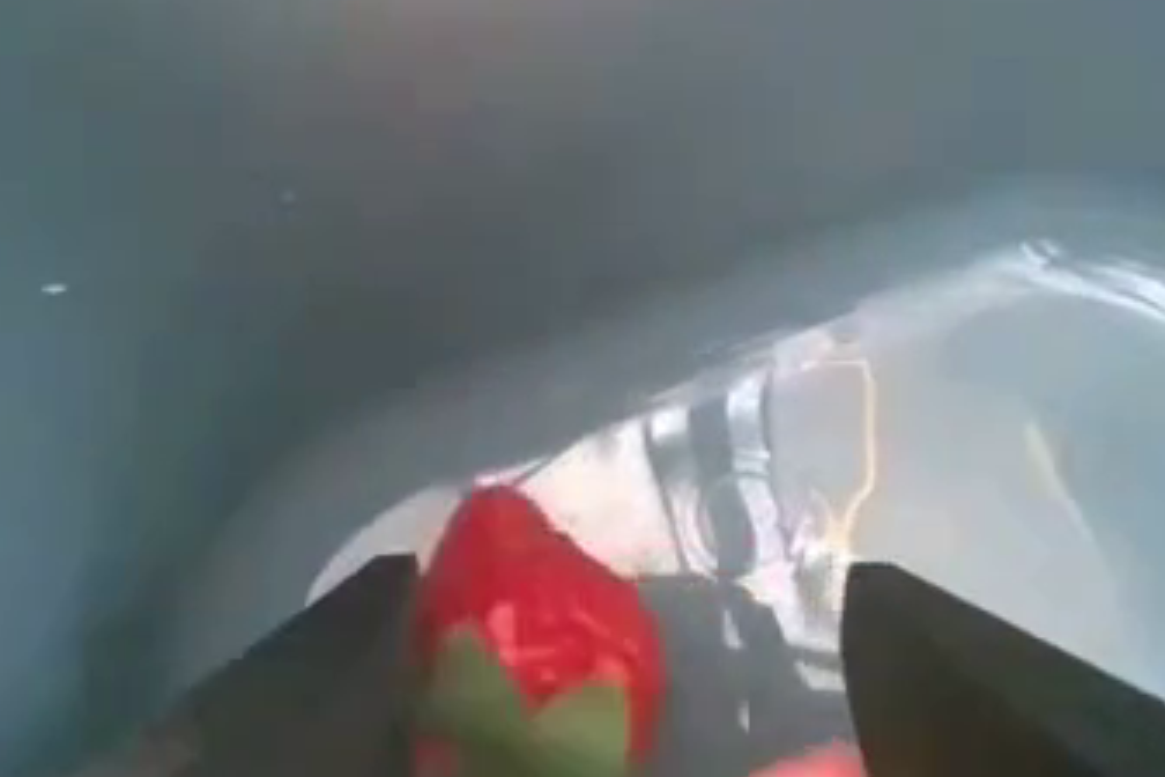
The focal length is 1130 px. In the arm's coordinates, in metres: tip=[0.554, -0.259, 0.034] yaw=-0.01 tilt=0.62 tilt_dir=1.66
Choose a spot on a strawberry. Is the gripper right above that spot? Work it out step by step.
Strawberry: pixel (535, 657)
Where the gripper would land: (633, 644)
Gap right in the image ≈ -0.010 m
Gap up in the image ≈ -0.002 m
Image right, in the arm's axes = (cos(yaw), sin(yaw)) = (cos(-0.01), sin(-0.01)) = (1.000, -0.010)
Image up, in the arm's axes = (-sin(yaw), cos(yaw)) = (0.010, 1.000)
Move = gap right * image right + gap up * image up = -0.010 * (1.000, -0.010) + (-0.002) * (0.010, 1.000) = (-0.010, -0.002) m
Goal = tip + move = (0.554, -0.259) + (-0.010, -0.002) = (0.544, -0.261) m
Length of the move = sqrt((-0.010)^2 + (-0.002)^2) = 0.010 m
Lined up (within 0.02 m)? 0.010 < 0.02, so yes
